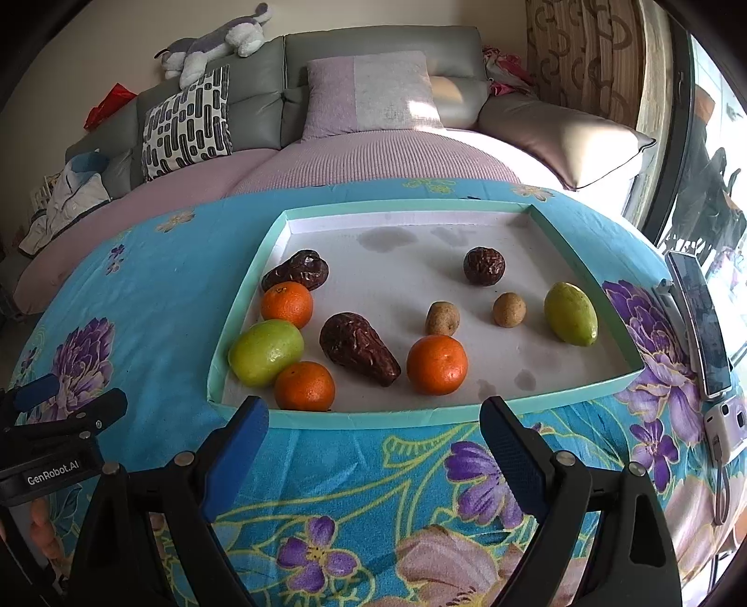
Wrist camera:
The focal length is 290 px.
Q: If a flashlight at the orange at (437,359) were aimed straight at the green pear-like fruit at (569,310), which way across the photo would its beam point, left or right?
A: Right
Q: Sliding the green pear-like fruit at (569,310) straight sideways in the image until it meets the orange at (437,359), which direction would it travel: right or left?
A: Left
